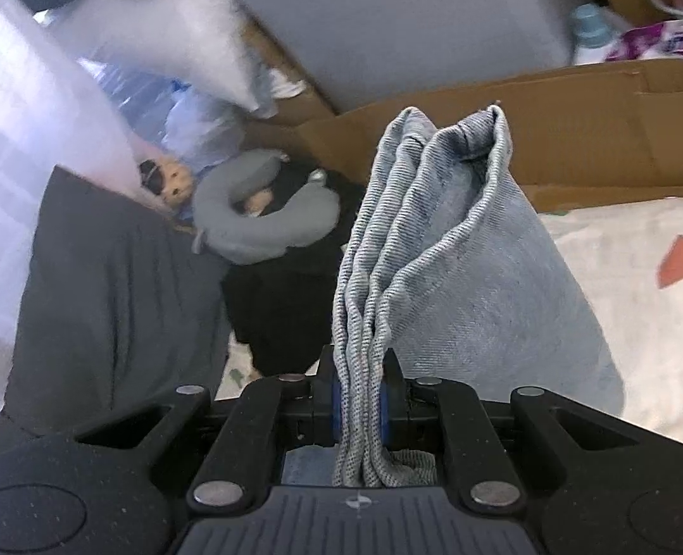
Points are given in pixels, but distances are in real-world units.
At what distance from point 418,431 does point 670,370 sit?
0.54 metres

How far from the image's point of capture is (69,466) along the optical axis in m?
0.06

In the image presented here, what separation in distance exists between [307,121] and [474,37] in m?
0.38

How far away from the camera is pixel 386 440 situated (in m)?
0.09

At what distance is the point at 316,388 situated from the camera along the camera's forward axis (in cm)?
10.3

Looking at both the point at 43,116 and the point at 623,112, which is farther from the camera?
the point at 43,116

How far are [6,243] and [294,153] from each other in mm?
623

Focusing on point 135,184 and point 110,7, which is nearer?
point 110,7

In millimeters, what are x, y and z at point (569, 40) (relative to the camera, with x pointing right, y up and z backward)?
(335, 346, -581)

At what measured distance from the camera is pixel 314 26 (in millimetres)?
711

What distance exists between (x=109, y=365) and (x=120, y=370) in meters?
0.02

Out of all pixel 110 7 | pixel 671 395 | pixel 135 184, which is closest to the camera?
pixel 671 395

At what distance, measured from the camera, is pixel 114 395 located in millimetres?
812

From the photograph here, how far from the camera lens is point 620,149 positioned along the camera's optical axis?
0.57 m

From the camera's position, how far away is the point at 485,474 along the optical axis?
63mm

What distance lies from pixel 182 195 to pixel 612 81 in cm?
80.2

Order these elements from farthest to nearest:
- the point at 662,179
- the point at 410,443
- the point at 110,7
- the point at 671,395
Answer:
1. the point at 110,7
2. the point at 662,179
3. the point at 671,395
4. the point at 410,443

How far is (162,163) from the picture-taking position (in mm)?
921

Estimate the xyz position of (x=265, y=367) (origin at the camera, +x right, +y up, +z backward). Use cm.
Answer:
(-14.2, -16.8, -87.4)

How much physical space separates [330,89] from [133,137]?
1.350 ft

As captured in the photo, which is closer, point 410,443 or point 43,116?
point 410,443

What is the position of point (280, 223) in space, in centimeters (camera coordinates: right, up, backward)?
(-11.1, 9.6, -85.1)

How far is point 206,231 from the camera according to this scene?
0.87 m
